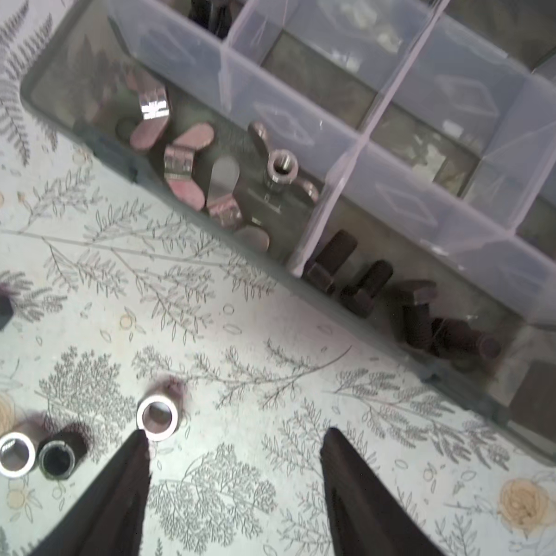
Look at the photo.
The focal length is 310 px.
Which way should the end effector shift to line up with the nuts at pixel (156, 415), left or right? Left, I think.
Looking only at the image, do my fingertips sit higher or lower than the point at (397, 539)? The fingertips are higher in the image.
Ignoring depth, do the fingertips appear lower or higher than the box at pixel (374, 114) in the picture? The fingertips are lower in the picture.
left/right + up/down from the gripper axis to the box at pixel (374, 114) To center the box at pixel (374, 114) on the tool axis, the gripper moves 6.3 cm to the right and 8.3 cm up.
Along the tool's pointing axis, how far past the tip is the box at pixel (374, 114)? 9.0 cm along the approach axis.
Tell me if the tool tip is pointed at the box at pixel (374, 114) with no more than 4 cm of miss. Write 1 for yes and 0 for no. 0
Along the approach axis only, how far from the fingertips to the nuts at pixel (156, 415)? 6.8 cm or so.
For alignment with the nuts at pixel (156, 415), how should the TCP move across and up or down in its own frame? The gripper should go 4.5 cm to the left and 6.7 cm down.
